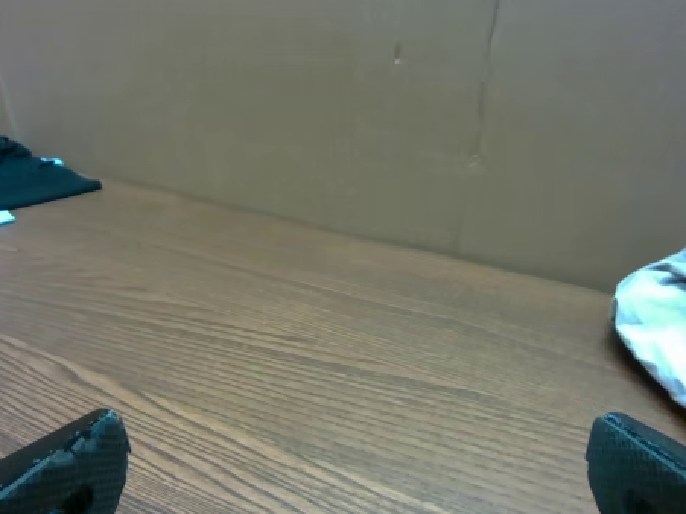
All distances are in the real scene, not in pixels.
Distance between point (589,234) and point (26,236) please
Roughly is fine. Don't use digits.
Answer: sixty-seven centimetres
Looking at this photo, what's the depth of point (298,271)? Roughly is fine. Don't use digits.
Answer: fifty-seven centimetres
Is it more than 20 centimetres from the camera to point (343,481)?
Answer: yep
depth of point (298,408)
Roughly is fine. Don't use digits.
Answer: thirty-seven centimetres
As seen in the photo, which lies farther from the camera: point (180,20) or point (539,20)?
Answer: point (180,20)
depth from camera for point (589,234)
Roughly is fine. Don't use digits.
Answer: fifty-six centimetres
